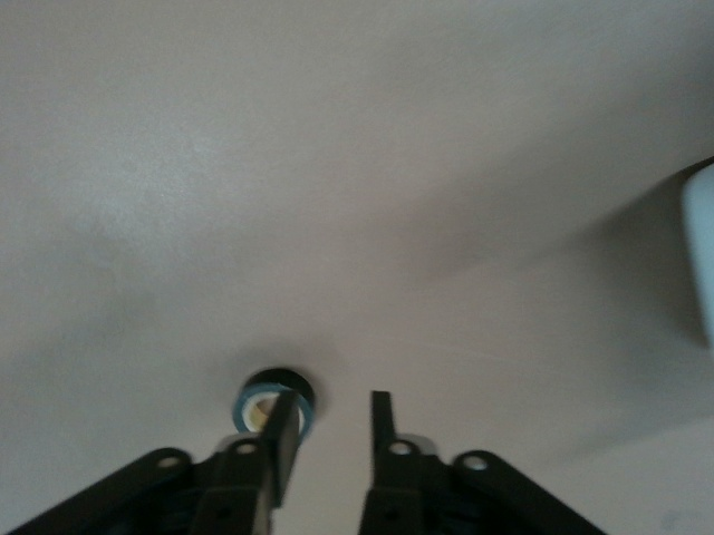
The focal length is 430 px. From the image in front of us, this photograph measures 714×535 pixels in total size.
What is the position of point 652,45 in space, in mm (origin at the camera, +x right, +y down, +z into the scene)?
(146, -114, 215)

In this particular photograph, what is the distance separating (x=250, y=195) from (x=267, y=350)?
99mm

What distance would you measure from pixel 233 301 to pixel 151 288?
51mm

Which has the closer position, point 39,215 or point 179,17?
point 179,17

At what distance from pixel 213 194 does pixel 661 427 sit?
32.8 cm

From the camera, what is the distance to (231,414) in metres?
0.29

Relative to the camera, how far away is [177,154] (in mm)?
237

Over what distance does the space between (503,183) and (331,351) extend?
0.14m

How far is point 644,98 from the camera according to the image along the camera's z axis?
0.733 feet

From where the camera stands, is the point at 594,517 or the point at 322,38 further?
the point at 594,517

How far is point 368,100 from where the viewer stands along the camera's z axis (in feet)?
0.74

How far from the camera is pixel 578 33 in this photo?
0.21 m

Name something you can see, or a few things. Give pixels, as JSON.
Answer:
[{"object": "dark tape ring", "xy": [254, 400]}]

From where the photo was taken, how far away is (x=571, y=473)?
0.31m

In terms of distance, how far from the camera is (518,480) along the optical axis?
0.338 feet

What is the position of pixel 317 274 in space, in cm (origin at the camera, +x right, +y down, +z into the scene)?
(-2.6, 0.1, 25.9)

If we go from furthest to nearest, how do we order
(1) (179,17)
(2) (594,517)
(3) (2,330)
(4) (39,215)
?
(2) (594,517)
(3) (2,330)
(4) (39,215)
(1) (179,17)

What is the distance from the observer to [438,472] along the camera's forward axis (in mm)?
116
